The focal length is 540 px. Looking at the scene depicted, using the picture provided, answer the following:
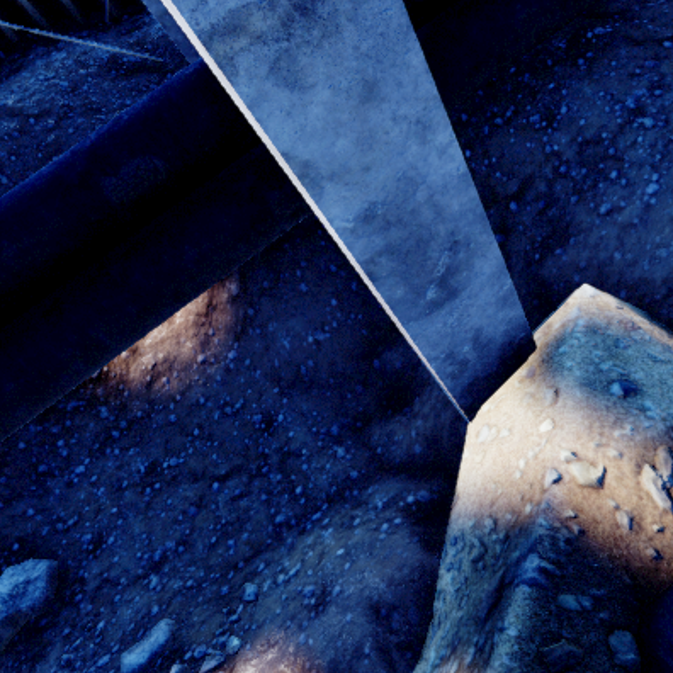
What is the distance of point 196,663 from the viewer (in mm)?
4289

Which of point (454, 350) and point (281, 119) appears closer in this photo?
point (281, 119)

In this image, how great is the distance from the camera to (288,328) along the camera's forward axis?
224 inches

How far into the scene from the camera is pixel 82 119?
8034mm

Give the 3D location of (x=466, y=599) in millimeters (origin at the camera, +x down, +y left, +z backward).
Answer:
(1238, -638, -2672)

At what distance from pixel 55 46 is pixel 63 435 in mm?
6441

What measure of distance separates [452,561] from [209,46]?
272cm

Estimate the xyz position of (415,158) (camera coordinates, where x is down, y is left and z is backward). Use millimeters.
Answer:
(-695, -313, -2033)

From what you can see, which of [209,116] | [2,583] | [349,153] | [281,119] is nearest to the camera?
[281,119]

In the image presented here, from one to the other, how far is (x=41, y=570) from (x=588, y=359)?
17.5ft

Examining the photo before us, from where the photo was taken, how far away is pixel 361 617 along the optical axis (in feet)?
12.2

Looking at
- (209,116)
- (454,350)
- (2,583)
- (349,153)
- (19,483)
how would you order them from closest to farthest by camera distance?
1. (349,153)
2. (454,350)
3. (209,116)
4. (2,583)
5. (19,483)

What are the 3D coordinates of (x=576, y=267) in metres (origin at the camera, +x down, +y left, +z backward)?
(-0.60, -2.08, -4.42)

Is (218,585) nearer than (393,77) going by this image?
No

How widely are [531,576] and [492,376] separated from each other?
58.6 inches

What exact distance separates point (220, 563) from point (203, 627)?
59cm

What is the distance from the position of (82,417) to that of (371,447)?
326 centimetres

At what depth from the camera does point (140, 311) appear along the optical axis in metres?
4.37

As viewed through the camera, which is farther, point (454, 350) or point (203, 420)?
point (203, 420)

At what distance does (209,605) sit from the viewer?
15.6 feet

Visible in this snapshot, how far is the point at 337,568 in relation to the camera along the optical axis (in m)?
4.08

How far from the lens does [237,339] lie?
598cm

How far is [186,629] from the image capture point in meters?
4.63
